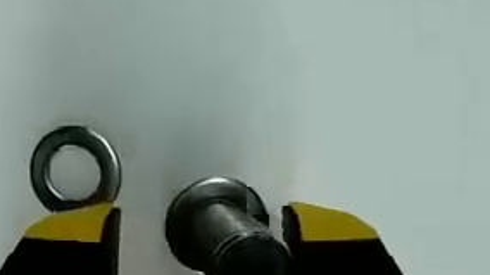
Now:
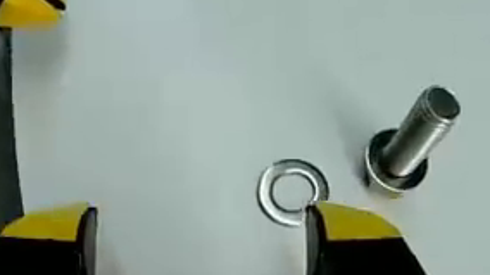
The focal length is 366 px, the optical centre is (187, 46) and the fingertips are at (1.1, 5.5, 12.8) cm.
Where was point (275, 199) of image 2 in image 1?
[49, 175]
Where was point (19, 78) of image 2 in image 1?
out of view
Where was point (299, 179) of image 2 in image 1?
[87, 158]
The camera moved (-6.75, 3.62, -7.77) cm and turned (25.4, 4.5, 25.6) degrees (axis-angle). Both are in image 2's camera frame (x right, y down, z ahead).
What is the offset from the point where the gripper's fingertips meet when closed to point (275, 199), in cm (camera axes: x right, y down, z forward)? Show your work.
In image 1: (49, 175)
Lens distortion: significant, but it mostly cancels in the depth
With the camera's turn undone = (49, 175) rotated by (-25.4, -4.5, -25.6) degrees = (101, 501)
Disparity in y = 501 - 199 = 302 px
Pixels from centre = 501 - 46 = 455 px
Depth = (focal length × move down - pixels from centre × move ahead) / disparity = (366 × 3.62 - 455 × (-7.77)) / 302 = (1324.92 - (-3535.35)) / 302 = 4860.27 / 302 = 16.1 cm
Right of the camera ≈ 4.2 cm
Down from the camera ≈ 7.3 cm
From the fingertips = (right, down, depth) - fingertips = (4.2, 7.3, 16.1) - (1.1, 5.5, 12.8) = (3.1, 1.8, 3.3) cm
If I closed now, would that point be between the fingertips? no
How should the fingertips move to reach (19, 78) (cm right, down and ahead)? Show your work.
In image 1: out of view, so can't triangulate
Depth by eye ≈ 24.2 cm
Right of the camera ≈ -12.0 cm
Down from the camera ≈ 2.3 cm
From the fingertips = (right, down, depth) - fingertips = (-12.0, 2.3, 24.2) - (1.1, 5.5, 12.8) = (-13.1, -3.2, 11.4) cm
If I closed now, would that point be between the fingertips? no
